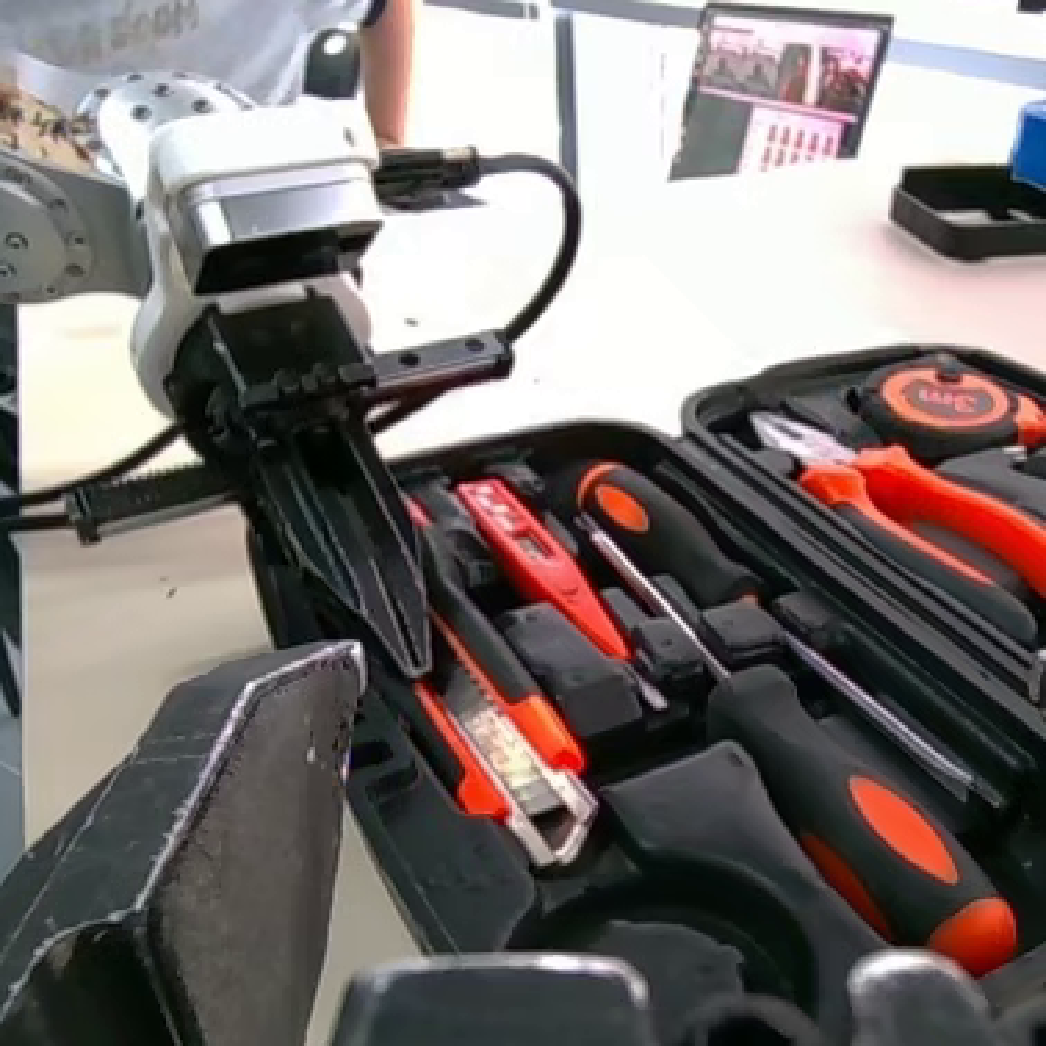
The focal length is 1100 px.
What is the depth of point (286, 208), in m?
0.240
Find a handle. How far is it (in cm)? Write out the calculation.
Pixel: (903, 873)
Opposite edges: (819, 868), (898, 786)
Apparent size = √((898 - 819)² + (868 - 786)²) = 114 px
Physical size ≈ 2.4 cm
Depth = focal length · physical size / apparent size = 1100 · 2.4 / 114 = 23.2 cm
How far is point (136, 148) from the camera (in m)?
0.289
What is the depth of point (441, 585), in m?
0.279
